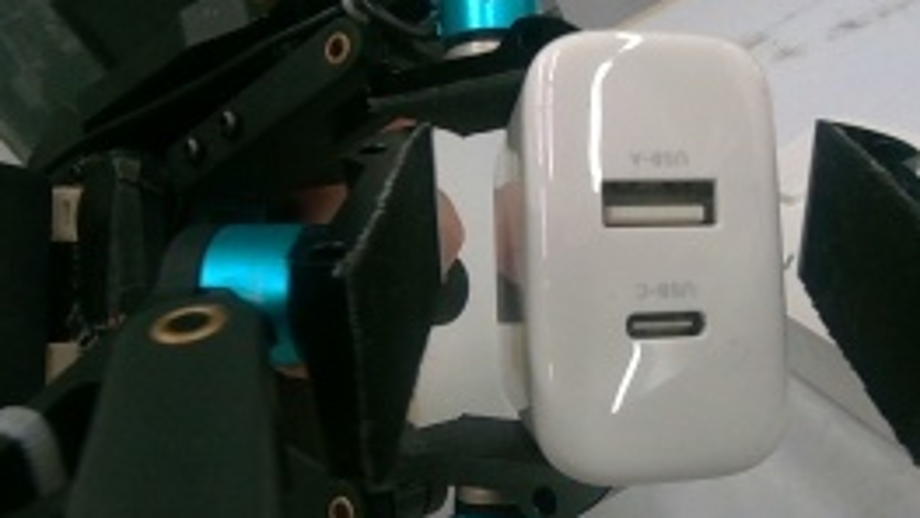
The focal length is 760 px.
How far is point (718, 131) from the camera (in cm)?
8.9
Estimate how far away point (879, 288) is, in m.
0.090
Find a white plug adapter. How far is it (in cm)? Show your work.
Pixel: (638, 187)
Opposite edges: (625, 33), (654, 481)
Apparent span = √((654 - 625)² + (481 - 33)²) = 449 px
Real span ≈ 5.2 cm
Depth = focal length · real span / apparent span = 760 · 5.2 / 449 = 8.8 cm
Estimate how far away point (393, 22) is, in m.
0.120
